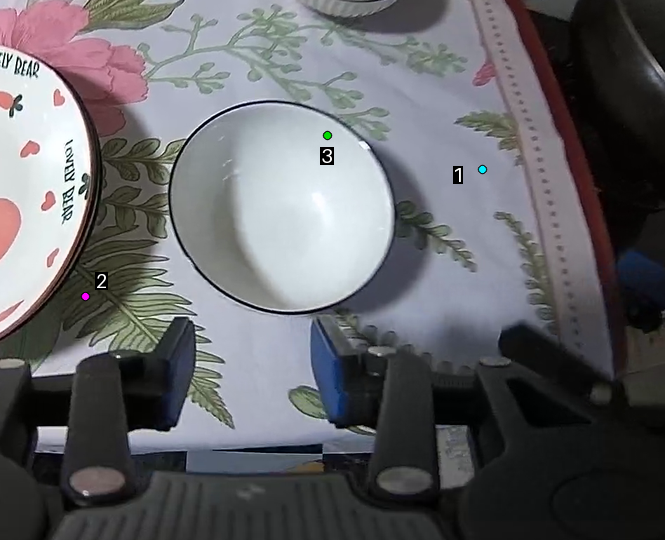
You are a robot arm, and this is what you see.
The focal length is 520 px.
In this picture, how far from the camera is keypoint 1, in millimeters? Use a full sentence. Looking through the camera, keypoint 1 is about 385 mm away.
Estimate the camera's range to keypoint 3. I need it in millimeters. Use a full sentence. Relative to the camera, keypoint 3 sits at a depth of 306 mm.
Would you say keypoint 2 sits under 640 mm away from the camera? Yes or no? yes
